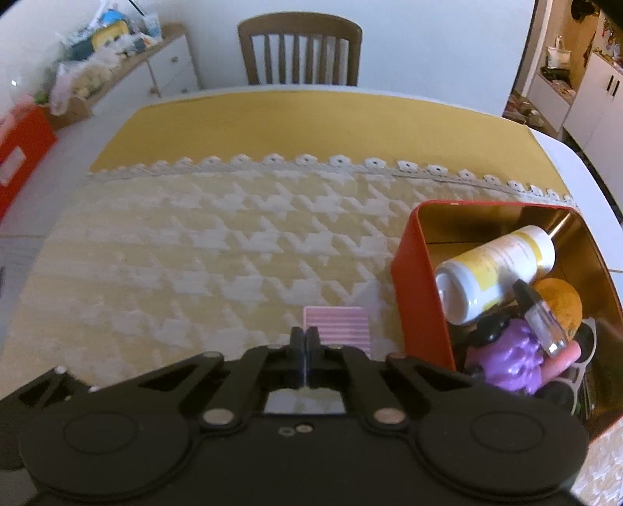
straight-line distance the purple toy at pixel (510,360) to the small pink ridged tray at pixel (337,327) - 4.1 in
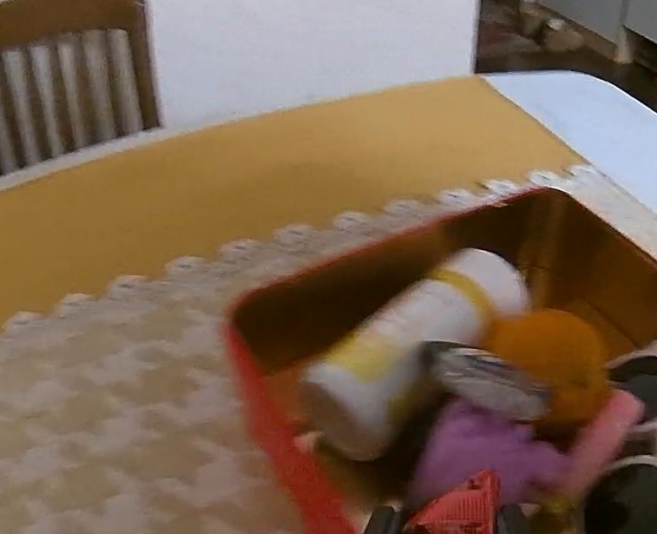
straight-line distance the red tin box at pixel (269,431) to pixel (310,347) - 2.6 in
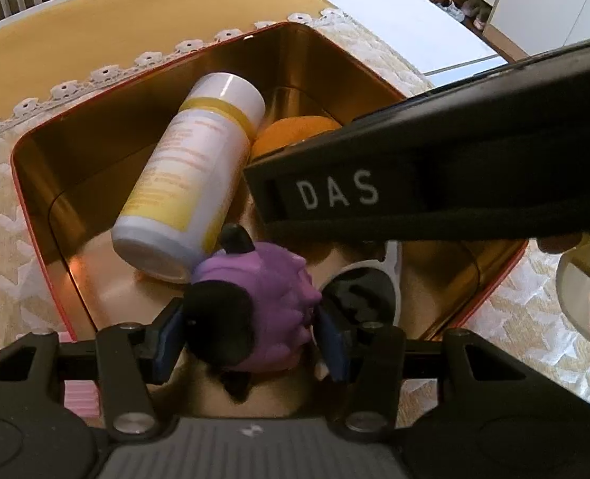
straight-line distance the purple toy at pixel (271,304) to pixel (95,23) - 12.8 in
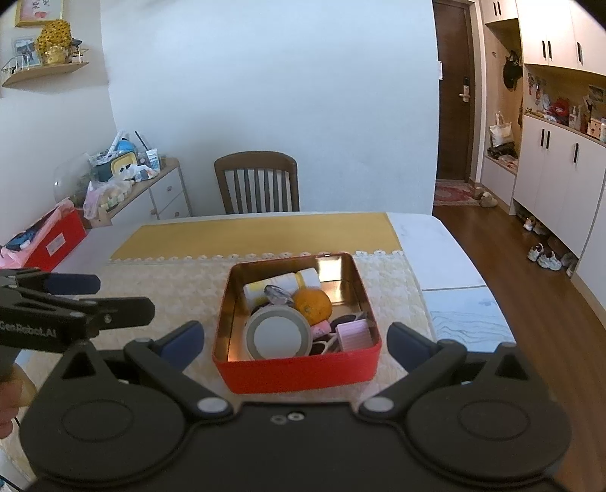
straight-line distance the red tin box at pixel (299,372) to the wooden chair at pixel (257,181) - 44.8 in
